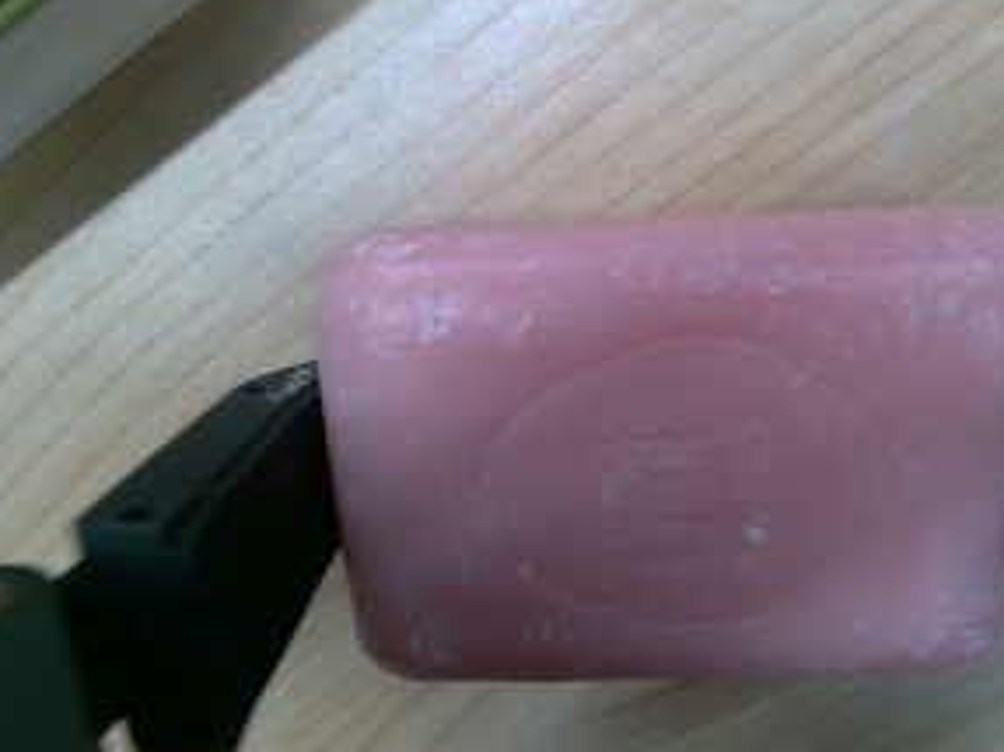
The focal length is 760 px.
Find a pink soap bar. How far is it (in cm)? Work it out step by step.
Pixel: (683, 424)
Endpoints: (682, 222), (700, 673)
Size in the image = √((700 - 682)² + (673 - 222)²) = 451 px
Physical size ≈ 4.3 cm
Depth = focal length · physical size / size in the image = 760 · 4.3 / 451 = 7.2 cm
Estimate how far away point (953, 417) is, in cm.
6.9
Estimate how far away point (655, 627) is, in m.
0.073
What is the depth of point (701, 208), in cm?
9.9
